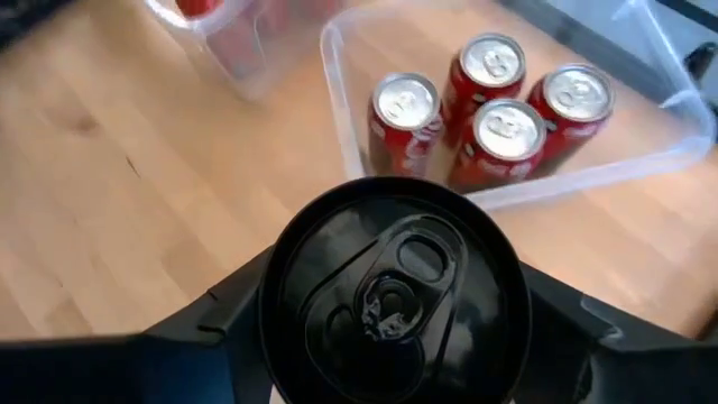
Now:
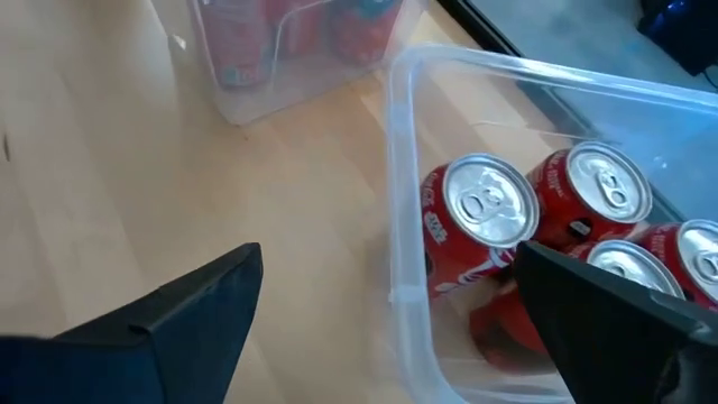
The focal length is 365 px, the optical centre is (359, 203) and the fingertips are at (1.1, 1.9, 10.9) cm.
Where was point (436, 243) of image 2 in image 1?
[381, 138]
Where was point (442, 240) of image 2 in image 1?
[384, 135]
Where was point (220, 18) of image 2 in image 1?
[216, 32]
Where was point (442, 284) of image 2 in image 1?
[404, 162]
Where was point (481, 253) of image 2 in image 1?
[407, 135]
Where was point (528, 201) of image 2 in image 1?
[432, 94]
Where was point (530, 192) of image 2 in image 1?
[433, 88]
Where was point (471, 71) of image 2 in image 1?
[384, 16]
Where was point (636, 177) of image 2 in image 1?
[516, 49]
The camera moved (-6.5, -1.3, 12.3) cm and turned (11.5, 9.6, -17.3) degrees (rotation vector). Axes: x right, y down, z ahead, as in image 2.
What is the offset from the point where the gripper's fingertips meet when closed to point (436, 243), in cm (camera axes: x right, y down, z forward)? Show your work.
Same point in image 1: (381, 138)
Lens distortion: small
Without the rotation = (381, 138) rotated by (-11.5, -9.6, 17.3) degrees = (328, 211)
Shift in x = 328 - 436 = -108 px
Pixels from centre = 328 - 359 = -31 px
Depth = (focal length · move right - pixels from centre · move ahead) / shift = (365 · (-6.5) - (-31) · 12.3) / (-108) = (-2372.5 - (-381.3)) / (-108) = -1991.2 / (-108) = 18.4 cm
Right of the camera = (x - centre x) · depth / focal length = (436 - 359) · 18.4 / 365 = 3.9 cm
Down from the camera = (y - centre y) · depth / focal length = (243 - 203) · 18.4 / 365 = 2.0 cm
Offset = (right, down, depth) - fingertips = (3.9, 2.0, 18.4) - (1.1, 1.9, 10.9) = (2.8, 0.1, 7.5) cm
Is that point where the fingertips would close? no
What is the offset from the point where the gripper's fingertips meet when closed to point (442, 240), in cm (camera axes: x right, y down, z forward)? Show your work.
Same point in image 1: (384, 135)
Lens distortion: small
Without the rotation = (384, 135) rotated by (-11.5, -9.6, 17.3) degrees = (331, 209)
Shift in x = 331 - 442 = -111 px
Pixels from centre = 331 - 359 = -28 px
Depth = (focal length · move right - pixels from centre · move ahead) / shift = (365 · (-6.5) - (-28) · 12.3) / (-111) = (-2372.5 - (-344.4)) / (-111) = -2028.1 / (-111) = 18.3 cm
Right of the camera = (x - centre x) · depth / focal length = (442 - 359) · 18.3 / 365 = 4.2 cm
Down from the camera = (y - centre y) · depth / focal length = (240 - 203) · 18.3 / 365 = 1.9 cm
Offset = (right, down, depth) - fingertips = (4.2, 1.9, 18.3) - (1.1, 1.9, 10.9) = (3.1, 0.0, 7.4) cm
Is that point where the fingertips would close? no
